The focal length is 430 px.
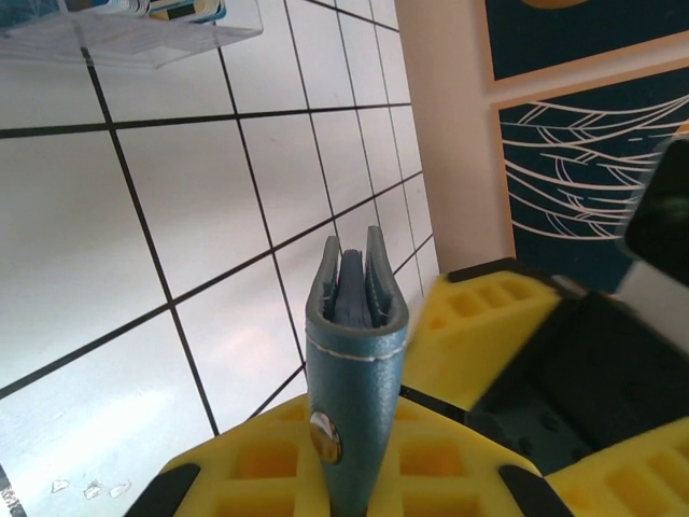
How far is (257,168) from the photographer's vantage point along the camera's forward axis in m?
0.319

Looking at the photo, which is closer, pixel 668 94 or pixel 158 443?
pixel 158 443

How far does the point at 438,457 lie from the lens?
7.0cm

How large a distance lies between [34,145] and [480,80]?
0.603m

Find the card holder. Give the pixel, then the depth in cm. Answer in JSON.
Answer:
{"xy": [355, 345], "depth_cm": 5.0}

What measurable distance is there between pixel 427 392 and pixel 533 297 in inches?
1.88

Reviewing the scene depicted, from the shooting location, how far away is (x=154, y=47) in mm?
221

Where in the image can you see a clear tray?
(129, 39)

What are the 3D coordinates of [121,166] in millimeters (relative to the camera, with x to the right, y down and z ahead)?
(-116, -50, 222)

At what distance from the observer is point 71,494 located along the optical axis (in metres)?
0.191

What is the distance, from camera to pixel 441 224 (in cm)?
71.6

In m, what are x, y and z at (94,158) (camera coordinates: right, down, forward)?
(-0.124, -0.051, 0.210)

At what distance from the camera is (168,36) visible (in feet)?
0.667

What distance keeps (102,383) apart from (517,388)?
19.2 cm

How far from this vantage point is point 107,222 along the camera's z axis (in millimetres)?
214

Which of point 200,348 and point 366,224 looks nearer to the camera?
point 200,348

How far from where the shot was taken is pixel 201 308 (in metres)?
0.264

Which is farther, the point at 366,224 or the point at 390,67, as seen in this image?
the point at 390,67

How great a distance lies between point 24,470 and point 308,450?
17.6 centimetres
